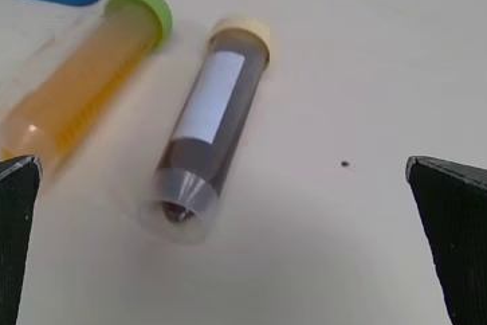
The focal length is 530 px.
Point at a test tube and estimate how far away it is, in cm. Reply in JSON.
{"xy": [188, 180], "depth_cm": 20.3}
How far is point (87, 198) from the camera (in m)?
0.215
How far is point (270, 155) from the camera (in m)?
0.245
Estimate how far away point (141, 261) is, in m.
0.199
